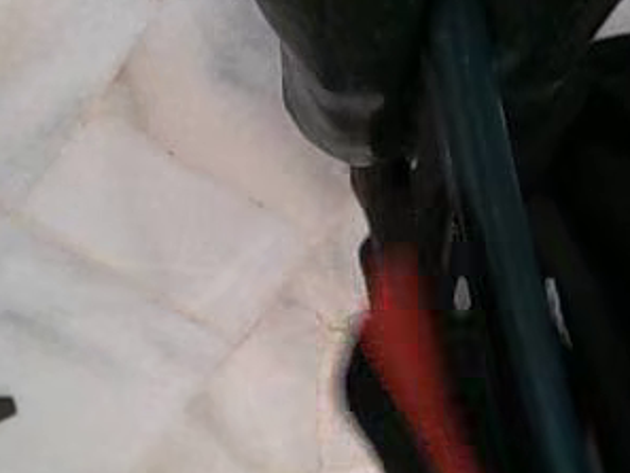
Of the point at (185, 145) and the point at (469, 136), the one with the larger depth is the point at (185, 145).
The vector from the point at (469, 136) to the point at (230, 215) has a length of 77.0 centimetres.
The distance from the point at (340, 249) to the point at (39, 96) is 32.3 centimetres.
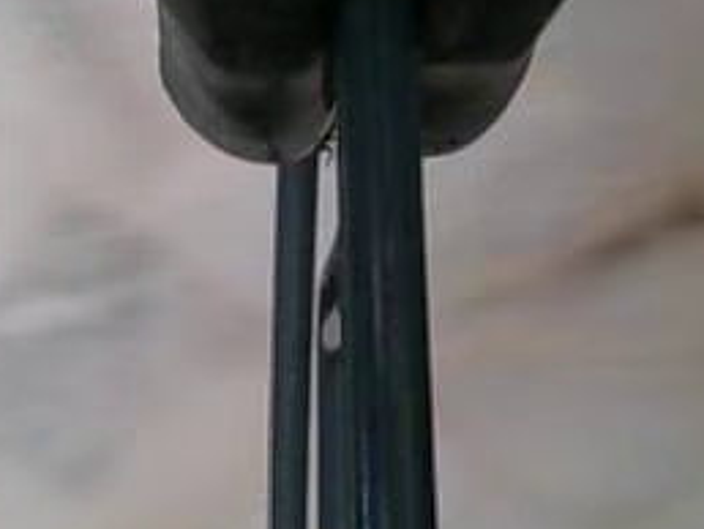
The vector from the point at (167, 404) to the point at (397, 380) has a length of 72.5 centimetres.
The distance from the point at (538, 418) to the point at (588, 522) is 9.0 centimetres.
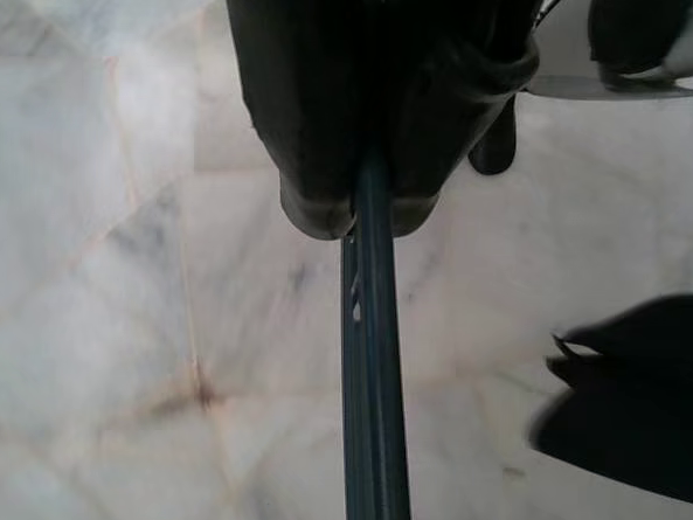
The vector from the point at (221, 90) to the point at (115, 170) has a length of 18.1 centimetres.
The distance from the point at (193, 355) to the point at (563, 120) is 61.3 centimetres.
